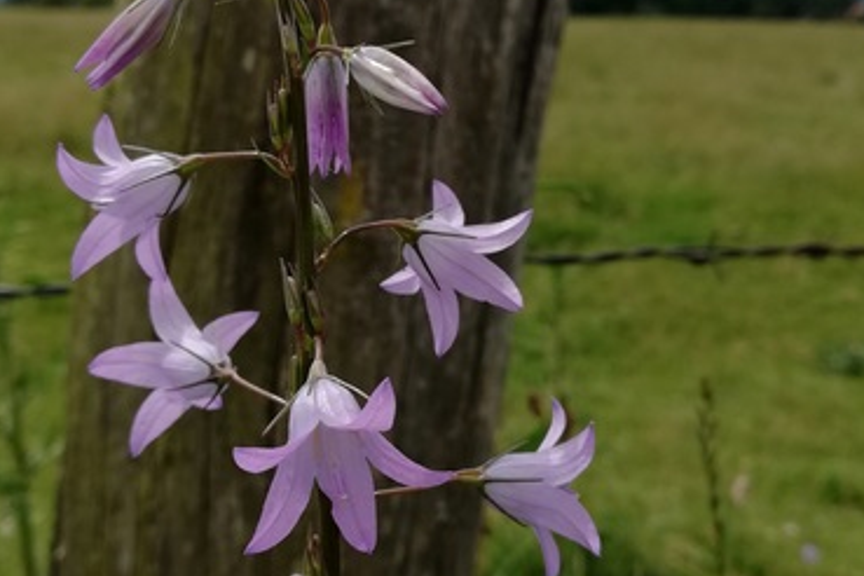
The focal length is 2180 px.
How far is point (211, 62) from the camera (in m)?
0.625
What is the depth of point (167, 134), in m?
0.637
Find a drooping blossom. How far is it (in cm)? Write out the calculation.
Location: (172, 357)
Edge pixels: (139, 453), (155, 235)
Apparent size = sqrt((155 - 139)**2 + (453 - 235)**2) = 219 px
Real size ~ 4.8 cm
Depth = focal length * real size / apparent size = 2180 * 4.8 / 219 = 47.8 cm
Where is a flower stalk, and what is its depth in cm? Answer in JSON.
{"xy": [303, 237], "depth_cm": 42.9}
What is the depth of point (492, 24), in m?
0.631
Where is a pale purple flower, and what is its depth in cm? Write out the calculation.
Location: (331, 462)
Edge pixels: (247, 546), (394, 403)
Apparent size = sqrt((394 - 247)**2 + (546 - 403)**2) = 205 px
Real size ~ 4.0 cm
Depth = focal length * real size / apparent size = 2180 * 4.0 / 205 = 42.5 cm
